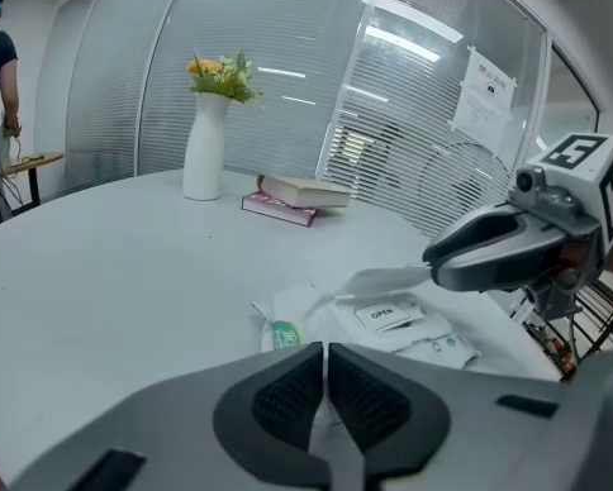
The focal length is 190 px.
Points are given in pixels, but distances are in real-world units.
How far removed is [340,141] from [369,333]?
87.9cm

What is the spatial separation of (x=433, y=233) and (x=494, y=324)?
0.837 m

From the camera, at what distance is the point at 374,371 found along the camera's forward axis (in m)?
0.064

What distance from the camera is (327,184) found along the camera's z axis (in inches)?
22.84

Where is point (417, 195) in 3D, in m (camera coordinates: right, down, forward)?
(0.557, -0.259, 0.861)

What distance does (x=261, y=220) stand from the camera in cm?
39.2

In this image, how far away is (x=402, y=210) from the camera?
90.2cm

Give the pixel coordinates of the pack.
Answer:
(394, 327)

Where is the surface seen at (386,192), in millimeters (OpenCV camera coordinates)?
(393, -263, 877)

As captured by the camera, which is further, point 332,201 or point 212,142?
point 332,201

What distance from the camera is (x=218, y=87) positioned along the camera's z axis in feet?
1.020

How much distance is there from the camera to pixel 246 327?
0.161m

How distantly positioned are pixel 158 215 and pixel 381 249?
0.450m

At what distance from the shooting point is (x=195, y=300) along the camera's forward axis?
172 mm

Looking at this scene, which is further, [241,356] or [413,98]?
[413,98]

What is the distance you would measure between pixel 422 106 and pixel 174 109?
124.6 centimetres

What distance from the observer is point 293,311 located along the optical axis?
137mm

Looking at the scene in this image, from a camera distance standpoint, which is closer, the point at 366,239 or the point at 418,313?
the point at 418,313

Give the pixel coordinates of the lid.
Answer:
(378, 287)
